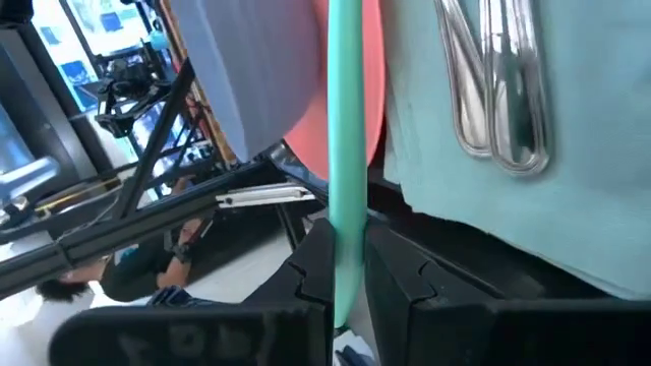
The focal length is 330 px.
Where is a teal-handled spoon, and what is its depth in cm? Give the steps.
Location: (346, 121)
Edge pixels: (329, 164), (367, 163)
Apparent span = sqrt((367 - 329)^2 + (164 - 163)^2) = 38 px
Physical span: about 1.2 cm
Distance from the camera = focal length * physical span / apparent span = 330 * 1.2 / 38 = 10.4 cm
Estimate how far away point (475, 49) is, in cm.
11.3
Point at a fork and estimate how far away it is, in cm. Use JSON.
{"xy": [497, 92], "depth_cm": 11.2}
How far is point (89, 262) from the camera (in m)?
0.42
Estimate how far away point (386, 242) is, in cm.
8.8
